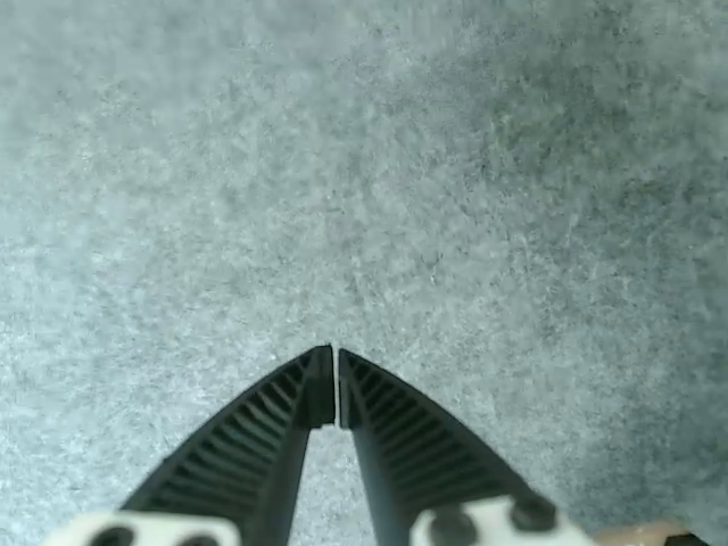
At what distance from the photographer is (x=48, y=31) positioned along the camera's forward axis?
29.6 centimetres

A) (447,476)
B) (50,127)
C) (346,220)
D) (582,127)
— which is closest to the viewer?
(447,476)

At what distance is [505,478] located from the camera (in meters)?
0.085

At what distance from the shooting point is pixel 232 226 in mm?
282

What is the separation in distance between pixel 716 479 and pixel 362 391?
220mm

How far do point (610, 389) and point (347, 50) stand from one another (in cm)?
21.1

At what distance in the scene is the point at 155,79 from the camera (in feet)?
0.932

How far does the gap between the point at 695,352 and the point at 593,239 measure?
6.9 centimetres

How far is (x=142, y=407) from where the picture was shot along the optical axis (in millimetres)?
307

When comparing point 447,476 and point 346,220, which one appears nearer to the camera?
point 447,476

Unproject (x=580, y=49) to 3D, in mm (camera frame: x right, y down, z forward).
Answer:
(100, -103, 237)

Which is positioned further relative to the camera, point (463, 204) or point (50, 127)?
point (50, 127)

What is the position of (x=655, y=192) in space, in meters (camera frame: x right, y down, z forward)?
(0.134, -0.037, 0.236)

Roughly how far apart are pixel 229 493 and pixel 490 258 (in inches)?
7.74

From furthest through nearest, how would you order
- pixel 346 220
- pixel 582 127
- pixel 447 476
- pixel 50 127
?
pixel 50 127 → pixel 346 220 → pixel 582 127 → pixel 447 476

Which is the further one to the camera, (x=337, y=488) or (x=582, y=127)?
(x=337, y=488)

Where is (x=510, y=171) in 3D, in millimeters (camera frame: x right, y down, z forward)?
(72, -50, 249)

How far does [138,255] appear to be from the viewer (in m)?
0.297

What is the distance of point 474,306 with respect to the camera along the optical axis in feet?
0.848

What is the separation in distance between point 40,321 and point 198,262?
0.115 metres

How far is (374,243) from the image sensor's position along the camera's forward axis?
266mm

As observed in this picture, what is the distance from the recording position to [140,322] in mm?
302

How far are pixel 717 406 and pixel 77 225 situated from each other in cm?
35.1
